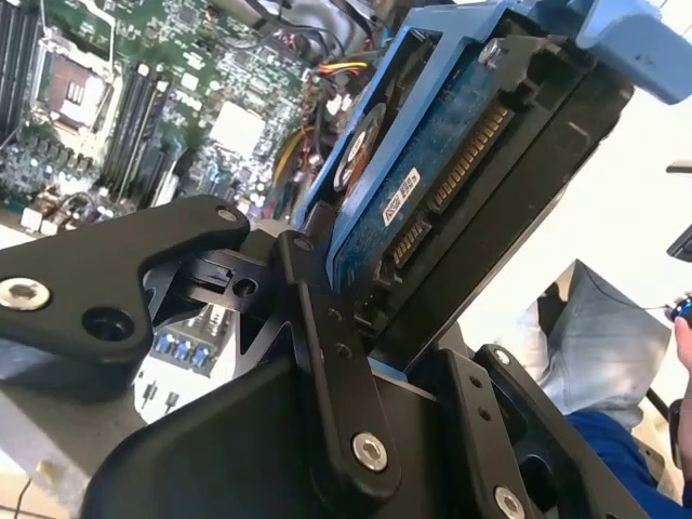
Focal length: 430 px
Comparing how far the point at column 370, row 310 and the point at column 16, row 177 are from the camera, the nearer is the point at column 370, row 310.
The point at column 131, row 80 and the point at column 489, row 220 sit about 0.450 meters from each other.
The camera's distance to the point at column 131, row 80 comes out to 0.423 meters.
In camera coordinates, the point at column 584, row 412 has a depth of 0.943 meters.
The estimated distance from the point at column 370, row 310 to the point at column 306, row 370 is 0.033 meters.
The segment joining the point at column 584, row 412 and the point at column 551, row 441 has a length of 1.021 meters.
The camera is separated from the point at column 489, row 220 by 0.088 meters.
